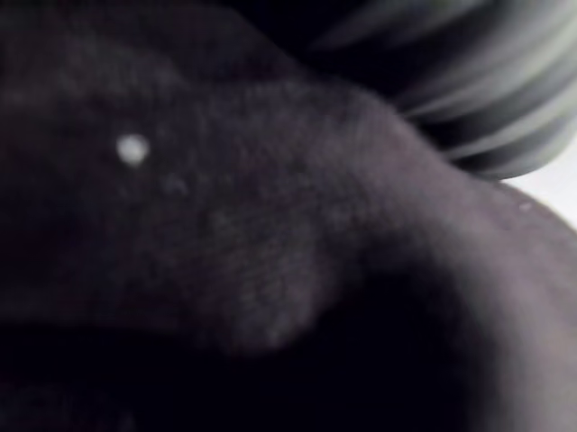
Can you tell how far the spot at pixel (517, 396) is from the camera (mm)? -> 42
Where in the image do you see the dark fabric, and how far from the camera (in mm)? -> (224, 226), 51 mm
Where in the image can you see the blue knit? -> Not in frame.
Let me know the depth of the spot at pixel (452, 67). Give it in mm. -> 67
